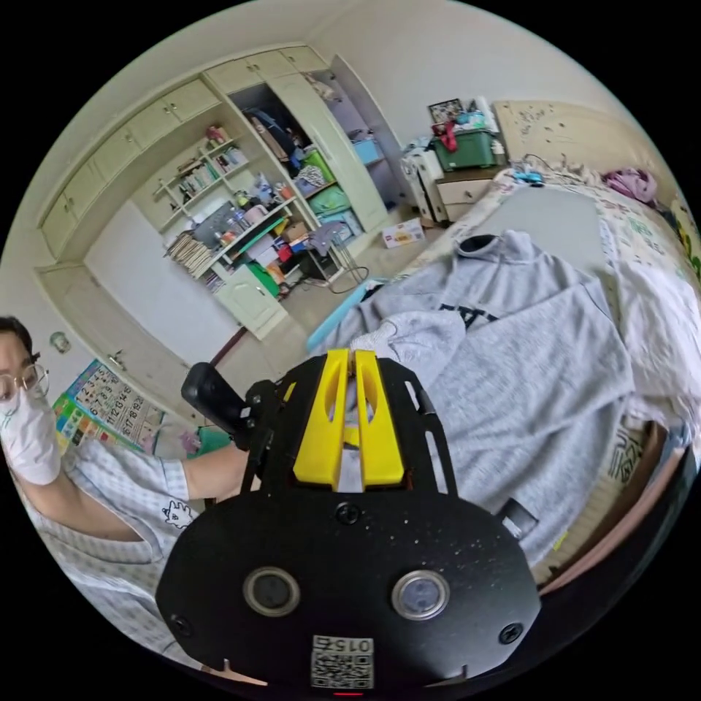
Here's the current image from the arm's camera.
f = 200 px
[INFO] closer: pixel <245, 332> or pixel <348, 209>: Pixel <348, 209>.
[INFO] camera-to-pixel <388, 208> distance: 2.50 meters.
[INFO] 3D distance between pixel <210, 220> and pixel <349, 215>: 1.62 meters.
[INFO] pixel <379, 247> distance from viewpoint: 2.22 meters.
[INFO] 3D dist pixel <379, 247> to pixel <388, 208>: 0.92 meters.
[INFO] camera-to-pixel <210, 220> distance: 1.65 meters.
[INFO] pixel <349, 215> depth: 2.16 meters.
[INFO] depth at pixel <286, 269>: 2.41 meters.
